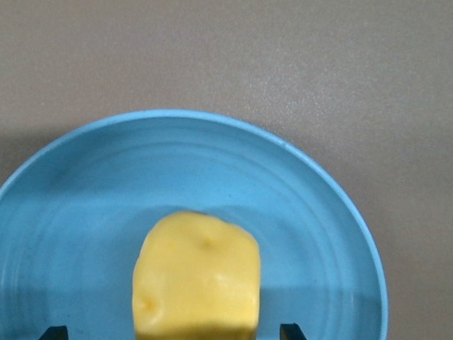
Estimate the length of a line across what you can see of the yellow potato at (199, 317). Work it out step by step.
True size ≈ 5.3 cm
Edges: (133, 316), (258, 319)
Apparent size = √((258 − 133)² + (319 − 316)²) = 125 px
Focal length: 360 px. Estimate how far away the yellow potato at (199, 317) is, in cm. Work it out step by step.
Distance = focal length × true size ÷ apparent size = 360 × 5.3 ÷ 125 = 15.3 cm
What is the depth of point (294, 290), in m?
0.179
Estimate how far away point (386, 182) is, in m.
0.173
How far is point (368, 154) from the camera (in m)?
0.171
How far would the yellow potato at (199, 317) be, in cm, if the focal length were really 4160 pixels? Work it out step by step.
Distance = focal length × true size ÷ apparent size = 4160 × 5.3 ÷ 125 = 176.4 cm
